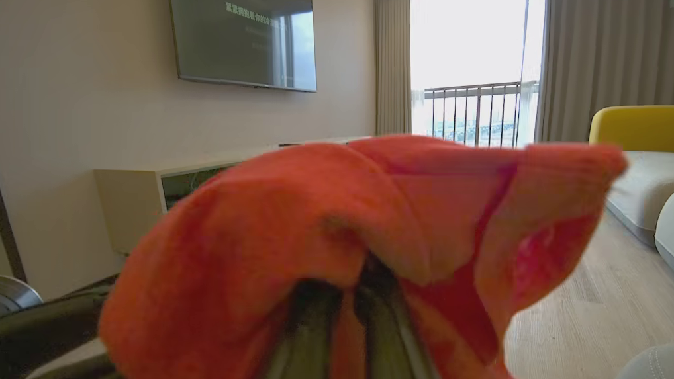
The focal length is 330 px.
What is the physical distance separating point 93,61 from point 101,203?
0.52 meters

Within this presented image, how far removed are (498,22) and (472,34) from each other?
9.46 inches

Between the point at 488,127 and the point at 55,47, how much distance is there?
3161 mm

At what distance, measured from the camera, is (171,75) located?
1.42 m

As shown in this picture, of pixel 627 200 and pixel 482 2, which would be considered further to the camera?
pixel 482 2

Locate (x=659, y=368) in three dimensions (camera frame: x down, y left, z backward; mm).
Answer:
(226, -405, -390)

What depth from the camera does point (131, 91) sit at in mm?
1282

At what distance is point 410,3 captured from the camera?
3001 millimetres

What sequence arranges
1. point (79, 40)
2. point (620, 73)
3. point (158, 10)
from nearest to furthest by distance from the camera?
1. point (79, 40)
2. point (158, 10)
3. point (620, 73)

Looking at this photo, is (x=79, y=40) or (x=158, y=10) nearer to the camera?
(x=79, y=40)

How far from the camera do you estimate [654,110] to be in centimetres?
188.6

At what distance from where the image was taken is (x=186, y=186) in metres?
1.35

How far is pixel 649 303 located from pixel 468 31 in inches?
107.69

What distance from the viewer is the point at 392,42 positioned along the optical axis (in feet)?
10.33

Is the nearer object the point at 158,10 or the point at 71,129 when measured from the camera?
the point at 71,129

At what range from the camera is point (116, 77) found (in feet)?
4.03

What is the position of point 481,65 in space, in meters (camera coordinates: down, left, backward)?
(-1.180, -1.374, -3.017)

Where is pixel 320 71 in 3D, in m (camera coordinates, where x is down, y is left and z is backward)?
(-0.888, 0.119, -2.431)

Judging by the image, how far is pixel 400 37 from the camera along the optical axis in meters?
3.11

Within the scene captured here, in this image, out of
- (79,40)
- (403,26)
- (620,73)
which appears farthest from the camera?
(403,26)

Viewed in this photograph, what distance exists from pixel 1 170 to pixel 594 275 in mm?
2041

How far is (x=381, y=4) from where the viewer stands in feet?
10.22

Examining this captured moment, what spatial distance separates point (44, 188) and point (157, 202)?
35.9cm
